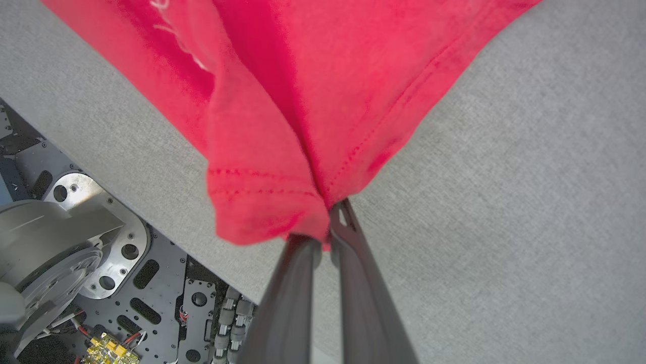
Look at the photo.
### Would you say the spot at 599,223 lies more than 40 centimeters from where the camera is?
no

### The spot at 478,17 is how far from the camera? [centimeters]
Somewhere near 12.8 centimeters.

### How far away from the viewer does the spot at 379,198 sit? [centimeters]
The depth is 15.9 centimeters.

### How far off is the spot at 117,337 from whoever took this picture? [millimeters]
Close to 372 millimeters.

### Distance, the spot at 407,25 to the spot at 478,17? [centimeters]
Approximately 4.0 centimeters.

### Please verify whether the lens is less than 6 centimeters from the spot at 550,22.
no

